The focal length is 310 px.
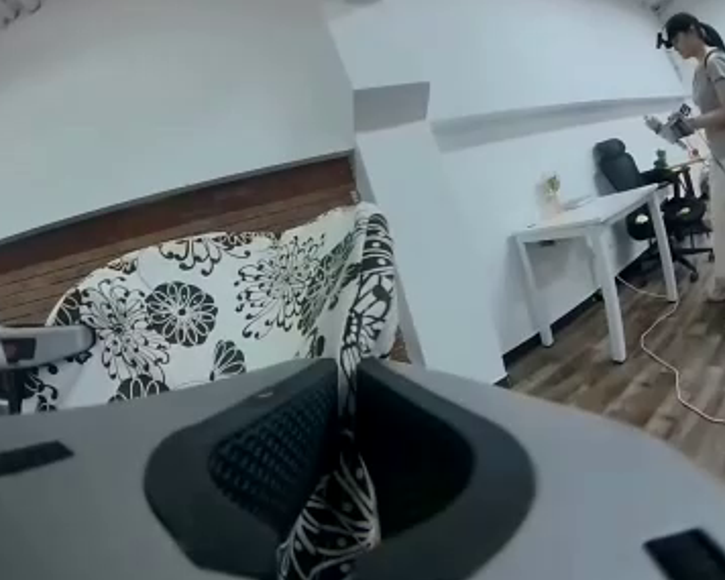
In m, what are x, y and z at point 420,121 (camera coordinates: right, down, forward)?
(0.310, -0.856, 1.399)

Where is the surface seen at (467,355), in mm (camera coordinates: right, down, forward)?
(520, 338, 1540)

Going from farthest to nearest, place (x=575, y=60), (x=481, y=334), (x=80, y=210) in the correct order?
(x=575, y=60), (x=481, y=334), (x=80, y=210)

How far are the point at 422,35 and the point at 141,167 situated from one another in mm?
1733

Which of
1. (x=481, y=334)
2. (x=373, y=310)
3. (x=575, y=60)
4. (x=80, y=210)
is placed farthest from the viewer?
(x=575, y=60)

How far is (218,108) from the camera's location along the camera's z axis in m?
1.165

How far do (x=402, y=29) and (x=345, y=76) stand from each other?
459mm

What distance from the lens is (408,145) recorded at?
54.65 inches

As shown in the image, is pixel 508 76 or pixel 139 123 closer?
pixel 139 123

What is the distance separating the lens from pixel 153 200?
49.12 inches

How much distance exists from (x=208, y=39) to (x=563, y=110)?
253.5 cm

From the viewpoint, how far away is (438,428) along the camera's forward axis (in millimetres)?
77

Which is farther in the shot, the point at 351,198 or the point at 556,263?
the point at 556,263

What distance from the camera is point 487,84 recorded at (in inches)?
61.43

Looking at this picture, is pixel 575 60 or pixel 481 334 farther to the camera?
pixel 575 60

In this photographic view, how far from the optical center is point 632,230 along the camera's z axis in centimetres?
201.5

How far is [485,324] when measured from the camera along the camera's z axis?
5.115ft

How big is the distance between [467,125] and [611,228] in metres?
1.648

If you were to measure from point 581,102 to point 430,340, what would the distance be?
2232 mm

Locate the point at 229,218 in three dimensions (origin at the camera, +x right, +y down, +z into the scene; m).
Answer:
(-0.640, -0.320, 1.364)

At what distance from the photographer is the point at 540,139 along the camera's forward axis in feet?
6.191

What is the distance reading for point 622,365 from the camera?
138.8 centimetres

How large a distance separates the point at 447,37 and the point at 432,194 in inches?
43.54
